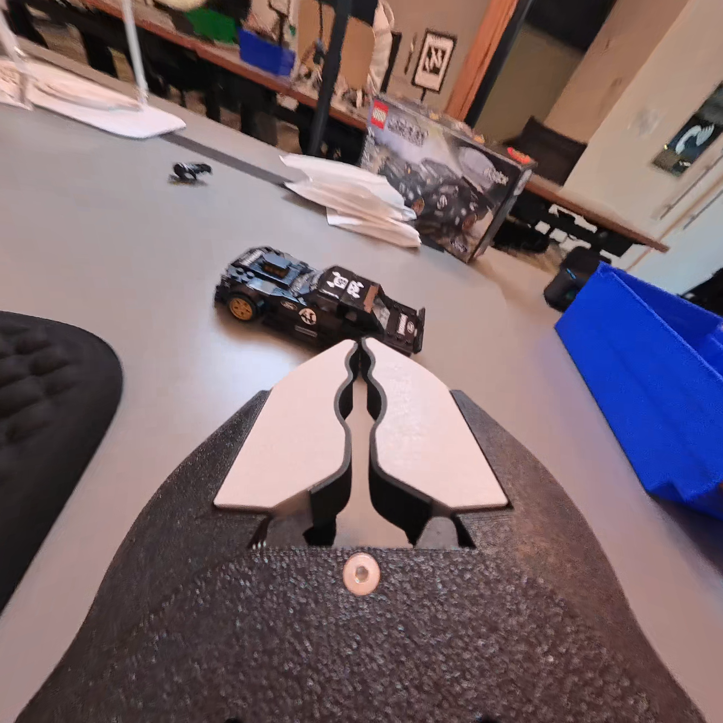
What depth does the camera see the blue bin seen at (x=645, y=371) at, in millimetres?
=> 292
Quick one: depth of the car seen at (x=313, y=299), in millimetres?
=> 223
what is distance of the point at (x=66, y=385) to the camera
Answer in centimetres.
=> 13.7
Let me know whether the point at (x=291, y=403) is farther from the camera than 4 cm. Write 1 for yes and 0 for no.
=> 1
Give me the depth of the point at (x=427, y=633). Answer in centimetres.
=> 4.3
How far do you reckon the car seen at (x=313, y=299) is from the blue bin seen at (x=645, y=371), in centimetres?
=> 32.1
